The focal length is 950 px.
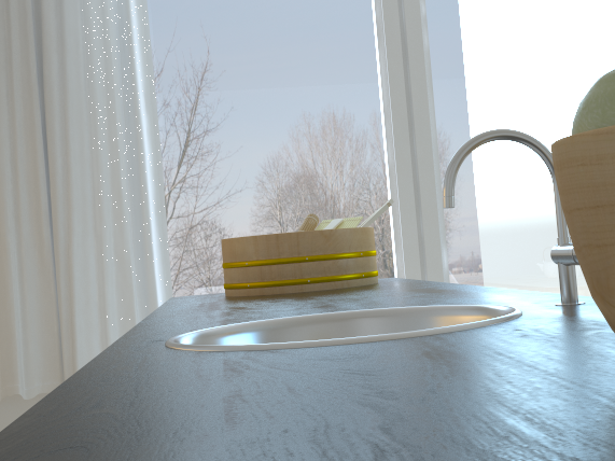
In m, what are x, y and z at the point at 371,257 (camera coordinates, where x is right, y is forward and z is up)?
(0.15, 2.28, -0.07)

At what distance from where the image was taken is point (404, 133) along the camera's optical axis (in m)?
3.75

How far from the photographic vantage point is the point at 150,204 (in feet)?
11.5

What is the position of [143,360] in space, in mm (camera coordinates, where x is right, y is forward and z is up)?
(-152, 913, -121)

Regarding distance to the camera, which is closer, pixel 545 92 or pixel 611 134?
pixel 611 134

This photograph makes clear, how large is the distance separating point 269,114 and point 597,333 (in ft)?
9.94

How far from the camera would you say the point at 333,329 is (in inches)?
50.1

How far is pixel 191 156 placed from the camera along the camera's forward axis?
370 centimetres

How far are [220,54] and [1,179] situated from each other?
932 mm

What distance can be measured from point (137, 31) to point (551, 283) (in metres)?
1.90

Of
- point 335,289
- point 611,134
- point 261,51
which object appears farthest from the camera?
point 261,51

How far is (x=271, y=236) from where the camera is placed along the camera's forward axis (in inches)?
86.0

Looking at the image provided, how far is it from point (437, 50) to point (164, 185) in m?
1.21

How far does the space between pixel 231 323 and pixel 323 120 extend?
2510mm

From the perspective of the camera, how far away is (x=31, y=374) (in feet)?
11.3

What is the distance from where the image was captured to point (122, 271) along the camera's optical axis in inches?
137

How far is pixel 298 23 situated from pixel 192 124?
0.58 m

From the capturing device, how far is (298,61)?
375cm

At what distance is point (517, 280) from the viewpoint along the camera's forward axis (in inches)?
150

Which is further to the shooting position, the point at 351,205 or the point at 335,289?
the point at 351,205

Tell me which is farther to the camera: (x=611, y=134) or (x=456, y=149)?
(x=456, y=149)

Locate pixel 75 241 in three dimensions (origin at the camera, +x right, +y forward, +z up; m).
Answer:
(-0.81, 3.44, -0.04)

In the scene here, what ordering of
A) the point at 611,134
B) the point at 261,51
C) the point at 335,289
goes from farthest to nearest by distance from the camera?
the point at 261,51, the point at 335,289, the point at 611,134
